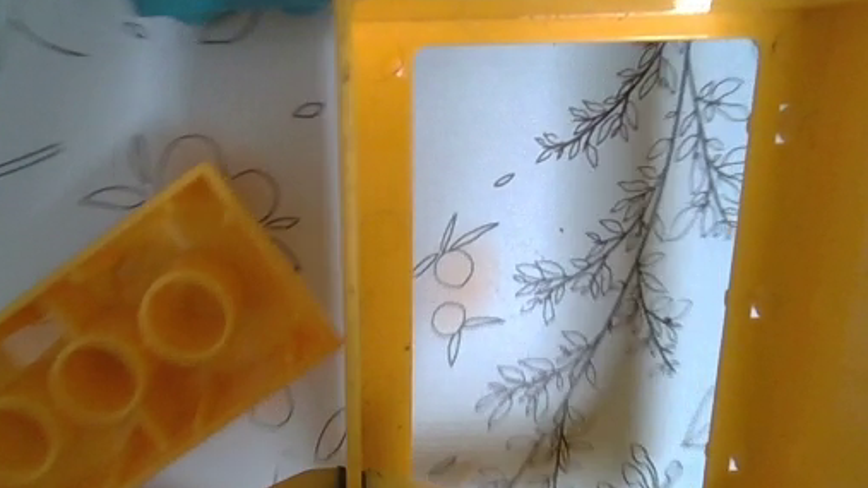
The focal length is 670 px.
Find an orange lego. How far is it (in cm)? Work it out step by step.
Location: (160, 334)
Edge pixels: (32, 290), (163, 467)
Span in pixels = √((163 − 32)² + (467 − 290)²) = 220 px
Actual span ≈ 3.2 cm
Depth = focal length × actual span ÷ span in pixels = 670 × 3.2 ÷ 220 = 9.7 cm
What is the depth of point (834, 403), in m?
0.096
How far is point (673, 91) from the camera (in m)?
0.109
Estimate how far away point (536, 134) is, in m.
0.110
